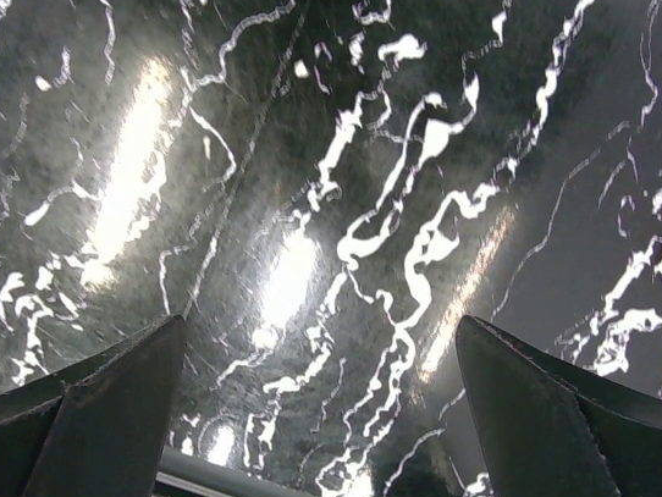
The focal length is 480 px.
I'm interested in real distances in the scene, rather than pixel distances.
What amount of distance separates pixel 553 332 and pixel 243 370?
196mm

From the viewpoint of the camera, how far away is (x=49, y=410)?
7.8cm

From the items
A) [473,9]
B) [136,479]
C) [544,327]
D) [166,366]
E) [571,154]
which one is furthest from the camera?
[544,327]

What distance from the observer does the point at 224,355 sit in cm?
29.9

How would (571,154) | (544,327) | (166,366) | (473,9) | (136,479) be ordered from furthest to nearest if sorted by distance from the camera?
(544,327)
(571,154)
(473,9)
(166,366)
(136,479)

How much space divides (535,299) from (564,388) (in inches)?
8.54

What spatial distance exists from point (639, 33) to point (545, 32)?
1.90 inches

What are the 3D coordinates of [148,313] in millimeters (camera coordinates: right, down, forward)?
(-112, 40, 290)

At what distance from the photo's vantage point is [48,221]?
0.272m

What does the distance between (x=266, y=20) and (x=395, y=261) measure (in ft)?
0.481

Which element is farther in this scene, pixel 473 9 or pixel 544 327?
pixel 544 327

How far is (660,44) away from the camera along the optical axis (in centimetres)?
24.9

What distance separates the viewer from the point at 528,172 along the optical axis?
0.267 metres

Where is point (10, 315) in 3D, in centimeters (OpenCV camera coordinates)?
(-19.9, 4.2, 28.9)

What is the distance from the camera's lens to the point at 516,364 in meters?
0.106

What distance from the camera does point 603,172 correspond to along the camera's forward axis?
0.268 m

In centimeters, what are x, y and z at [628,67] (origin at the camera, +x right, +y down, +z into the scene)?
(15.5, -9.4, 25.2)

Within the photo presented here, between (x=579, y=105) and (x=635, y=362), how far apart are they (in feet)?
0.549

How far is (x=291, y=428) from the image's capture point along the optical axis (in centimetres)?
31.5

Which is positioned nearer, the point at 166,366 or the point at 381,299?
the point at 166,366

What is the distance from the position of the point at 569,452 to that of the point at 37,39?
11.41 inches

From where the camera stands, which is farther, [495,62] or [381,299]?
[381,299]

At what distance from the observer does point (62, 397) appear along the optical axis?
0.084 metres
